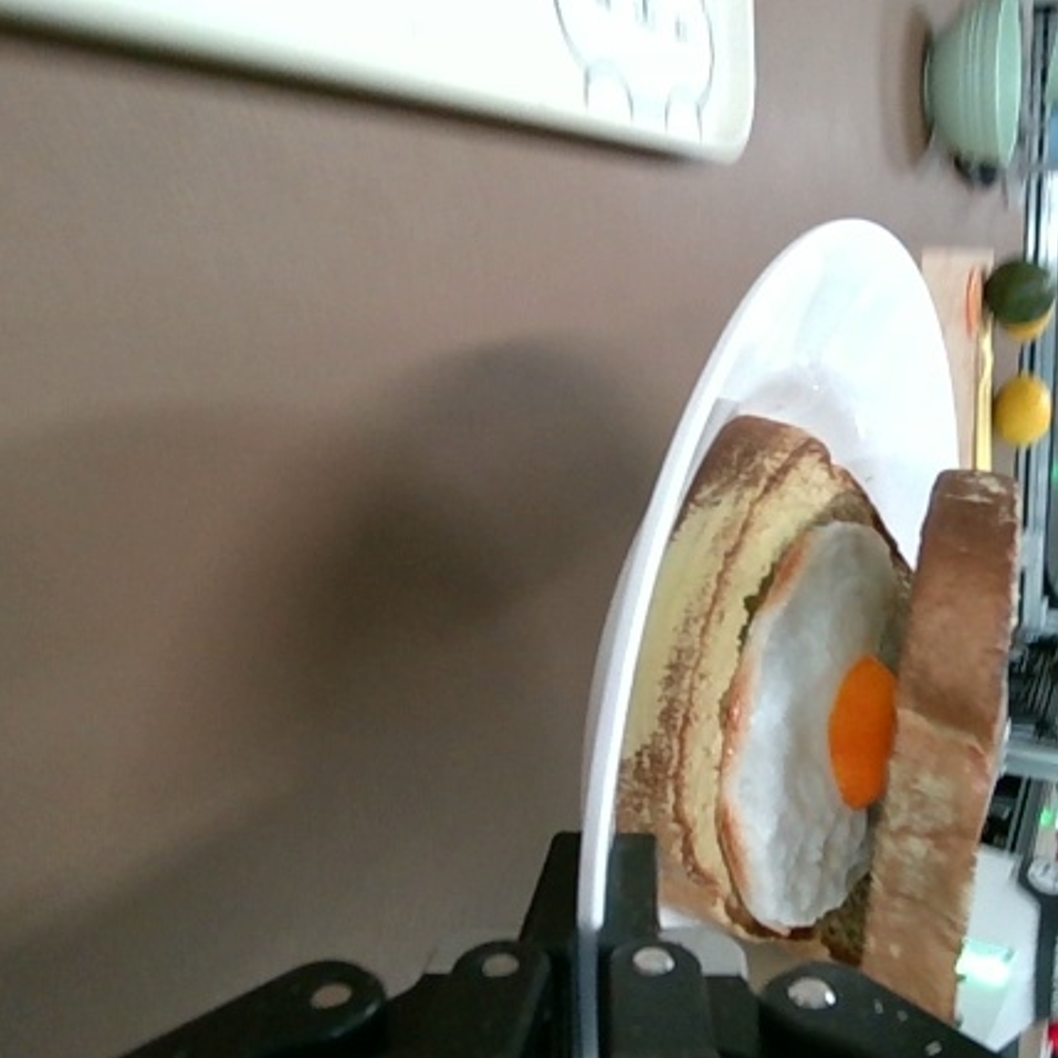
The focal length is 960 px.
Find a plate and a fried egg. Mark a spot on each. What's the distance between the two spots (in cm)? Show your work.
Plate: pixel (831, 349), depth ~ 24.0 cm
Fried egg: pixel (809, 737), depth ~ 20.0 cm
Offset across the image ~ 8.9 cm
Depth offset = 24.0 - 20.0 = 4.0 cm
Total distance = sqrt(offset across the image**2 + depth offset**2) = sqrt(8.9**2 + 4.0**2) = 9.8 cm
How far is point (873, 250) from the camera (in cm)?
21.8
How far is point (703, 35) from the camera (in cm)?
35.8
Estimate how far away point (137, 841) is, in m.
0.175
